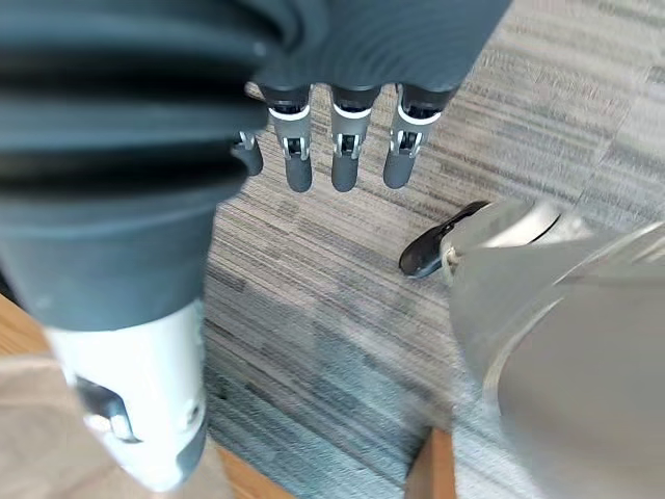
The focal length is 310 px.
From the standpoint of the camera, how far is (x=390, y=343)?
0.61m

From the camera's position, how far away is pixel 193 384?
77mm

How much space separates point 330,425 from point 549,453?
583 millimetres

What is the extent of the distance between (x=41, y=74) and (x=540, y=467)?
0.705ft

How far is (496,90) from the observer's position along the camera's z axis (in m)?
0.51

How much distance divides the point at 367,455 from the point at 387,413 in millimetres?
106

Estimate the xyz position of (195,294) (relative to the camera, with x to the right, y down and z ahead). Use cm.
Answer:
(-2.8, 0.7, 6.9)

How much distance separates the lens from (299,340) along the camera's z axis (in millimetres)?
657

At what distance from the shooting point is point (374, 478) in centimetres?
64.8

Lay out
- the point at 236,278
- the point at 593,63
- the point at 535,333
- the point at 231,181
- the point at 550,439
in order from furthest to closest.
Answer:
the point at 236,278, the point at 593,63, the point at 535,333, the point at 550,439, the point at 231,181

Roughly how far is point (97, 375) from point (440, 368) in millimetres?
620

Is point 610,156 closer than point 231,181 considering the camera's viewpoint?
No

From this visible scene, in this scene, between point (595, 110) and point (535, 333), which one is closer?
point (535, 333)

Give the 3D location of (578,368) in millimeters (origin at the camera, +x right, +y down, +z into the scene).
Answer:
(120, 50, 146)

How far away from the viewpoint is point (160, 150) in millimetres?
50

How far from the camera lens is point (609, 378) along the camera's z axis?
0.13m

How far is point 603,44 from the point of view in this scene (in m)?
0.47

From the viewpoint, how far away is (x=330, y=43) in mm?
64

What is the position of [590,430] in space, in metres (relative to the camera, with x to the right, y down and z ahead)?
(0.110, 0.070, 0.128)

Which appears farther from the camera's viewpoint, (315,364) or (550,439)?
(315,364)

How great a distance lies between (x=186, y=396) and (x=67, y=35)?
71mm

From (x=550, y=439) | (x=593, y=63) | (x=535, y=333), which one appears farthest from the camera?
(x=593, y=63)

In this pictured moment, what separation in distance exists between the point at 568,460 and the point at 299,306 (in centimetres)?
53.8
